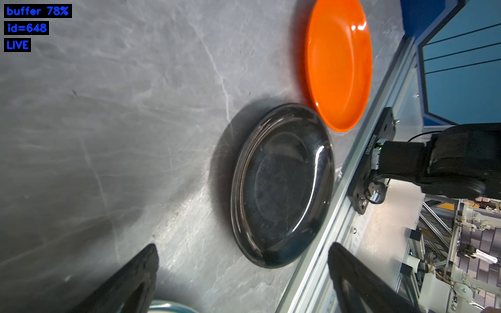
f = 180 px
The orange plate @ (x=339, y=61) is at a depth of 22.8 centimeters.
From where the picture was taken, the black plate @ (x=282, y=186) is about 18.9 centimeters away.
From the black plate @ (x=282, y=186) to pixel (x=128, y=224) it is 13.9 centimeters.
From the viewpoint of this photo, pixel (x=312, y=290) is 25.3 centimeters away.
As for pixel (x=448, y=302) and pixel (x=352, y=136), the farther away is pixel (x=448, y=302).
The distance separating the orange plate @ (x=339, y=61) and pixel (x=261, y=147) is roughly 16.5 centimeters.
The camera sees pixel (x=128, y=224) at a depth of 11.1 centimeters.
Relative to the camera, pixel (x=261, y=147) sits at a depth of 16.0 centimeters.
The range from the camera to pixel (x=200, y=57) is 12.7 centimeters.
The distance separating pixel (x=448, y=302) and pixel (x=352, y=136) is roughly 87.8 centimeters.
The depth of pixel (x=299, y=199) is 20.7 centimeters.
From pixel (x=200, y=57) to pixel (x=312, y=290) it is 30.9 centimeters.
